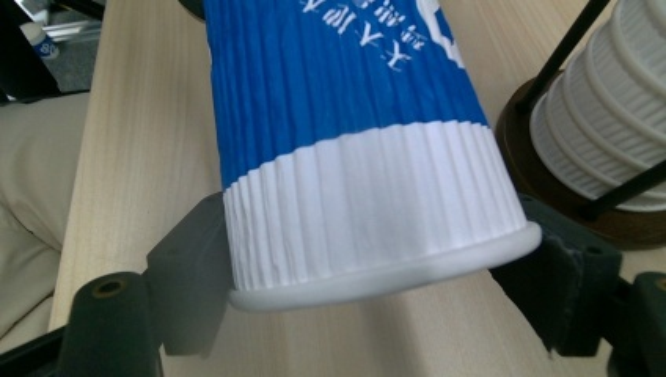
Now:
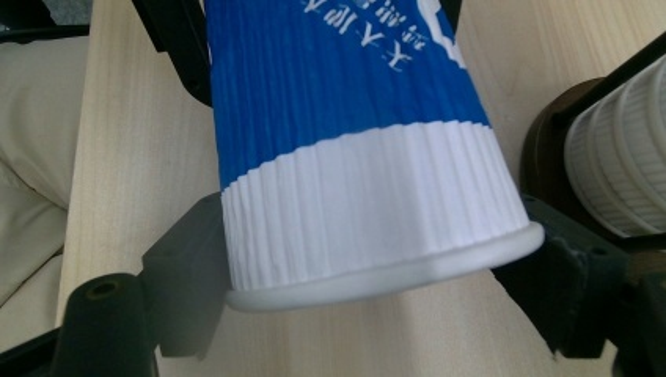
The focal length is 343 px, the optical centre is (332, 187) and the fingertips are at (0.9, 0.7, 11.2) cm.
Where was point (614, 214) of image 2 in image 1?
[585, 179]
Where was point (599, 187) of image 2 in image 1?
[565, 156]
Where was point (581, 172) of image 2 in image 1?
[548, 146]
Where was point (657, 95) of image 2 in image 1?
[593, 67]
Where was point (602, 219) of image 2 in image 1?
[574, 185]
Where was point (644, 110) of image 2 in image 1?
[588, 82]
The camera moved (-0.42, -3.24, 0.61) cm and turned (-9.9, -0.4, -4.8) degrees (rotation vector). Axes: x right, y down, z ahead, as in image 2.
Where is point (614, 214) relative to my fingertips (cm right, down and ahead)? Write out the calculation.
In image 1: (585, 179)
Lens distortion: small
With the camera's turn undone = (585, 179) rotated by (9.9, 0.4, 4.8) degrees = (595, 141)
Parallax in y = 141 − 214 = -73 px
Pixels from centre = 141 − 187 = -46 px
Depth = (focal length × move down − pixels from centre × move ahead) / parallax = (343 × (-3.24) − (-46) × 0.61) / (-73) = (-1111.32 − (-28.06)) / (-73) = -1083.26 / (-73) = 14.8 cm
Right of the camera ≈ 12.4 cm
Down from the camera ≈ 1.2 cm
Offset = (right, down, depth) − fingertips = (12.4, 1.2, 14.8) − (0.9, 0.7, 11.2) = (11.5, 0.5, 3.6) cm
Between the fingers? no
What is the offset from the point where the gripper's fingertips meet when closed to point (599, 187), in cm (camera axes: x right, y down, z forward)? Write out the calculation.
In image 1: (565, 156)
Lens distortion: small
With the camera's turn undone = (565, 156) rotated by (9.9, 0.4, 4.8) degrees = (579, 115)
Parallax in y = 115 − 187 = -72 px
Pixels from centre = 115 − 187 = -72 px
Depth = (focal length × move down − pixels from centre × move ahead) / parallax = (343 × (-3.24) − (-72) × 0.61) / (-72) = (-1111.32 − (-43.92)) / (-72) = -1067.4 / (-72) = 14.8 cm
Right of the camera = (x − centre x) × depth / focal length = (599 − 332) × 14.8 / 343 = 11.5 cm
Down from the camera = (y − centre y) × depth / focal length = (187 − 187) × 14.8 / 343 = 0.0 cm
Offset = (right, down, depth) − fingertips = (11.5, 0.0, 14.8) − (0.9, 0.7, 11.2) = (10.6, -0.7, 3.6) cm
Between the fingers? no
